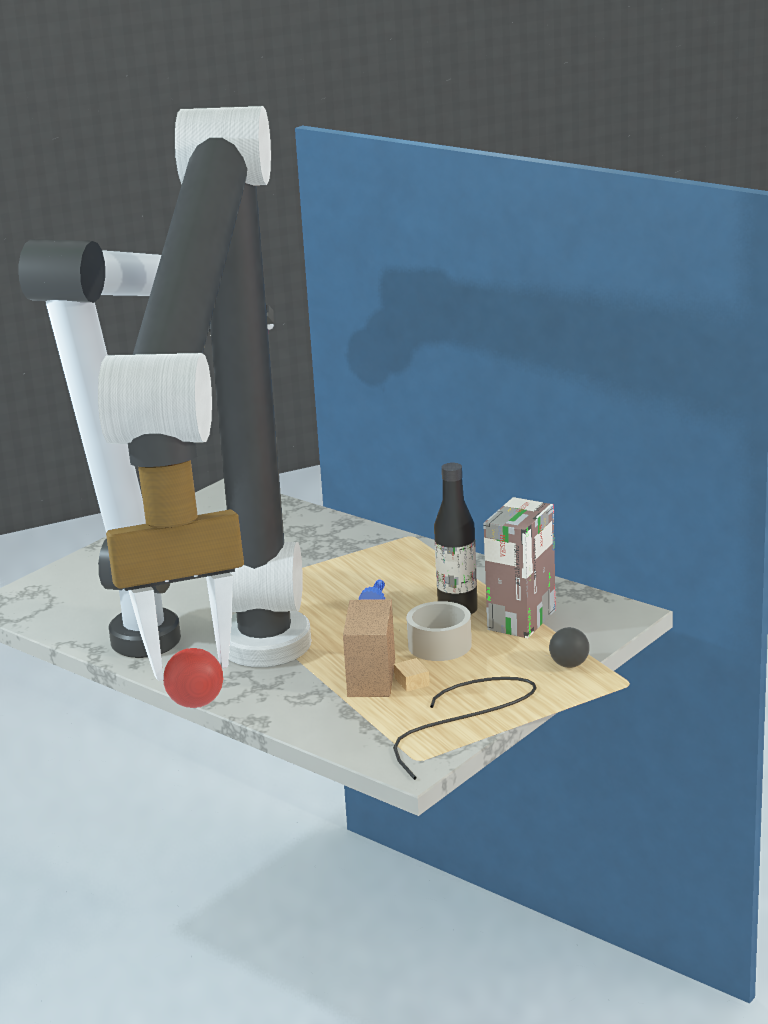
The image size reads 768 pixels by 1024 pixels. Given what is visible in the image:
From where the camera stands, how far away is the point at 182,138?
7.931ft

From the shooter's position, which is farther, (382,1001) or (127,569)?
(382,1001)

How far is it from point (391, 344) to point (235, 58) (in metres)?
2.03

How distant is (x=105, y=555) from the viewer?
2.70m

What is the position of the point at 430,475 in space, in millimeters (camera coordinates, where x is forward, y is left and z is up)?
(3363, -83, 65)

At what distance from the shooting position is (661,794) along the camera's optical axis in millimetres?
3278

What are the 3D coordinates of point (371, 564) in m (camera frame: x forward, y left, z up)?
(2.976, 0.020, -0.083)

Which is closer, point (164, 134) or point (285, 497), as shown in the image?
point (285, 497)

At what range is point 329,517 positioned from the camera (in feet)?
10.33

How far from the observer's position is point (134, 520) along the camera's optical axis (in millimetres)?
2650

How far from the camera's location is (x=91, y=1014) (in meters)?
3.39

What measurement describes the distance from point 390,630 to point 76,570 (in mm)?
643

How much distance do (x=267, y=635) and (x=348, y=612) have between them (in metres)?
0.15

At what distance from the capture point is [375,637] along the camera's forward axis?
255.9 centimetres

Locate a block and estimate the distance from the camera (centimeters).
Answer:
[411,674], 260.4 centimeters

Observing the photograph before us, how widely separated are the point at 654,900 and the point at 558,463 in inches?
32.78

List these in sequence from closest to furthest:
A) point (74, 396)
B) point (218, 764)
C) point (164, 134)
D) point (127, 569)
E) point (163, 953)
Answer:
point (127, 569) → point (74, 396) → point (163, 953) → point (218, 764) → point (164, 134)

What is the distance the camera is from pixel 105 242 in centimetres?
510.9
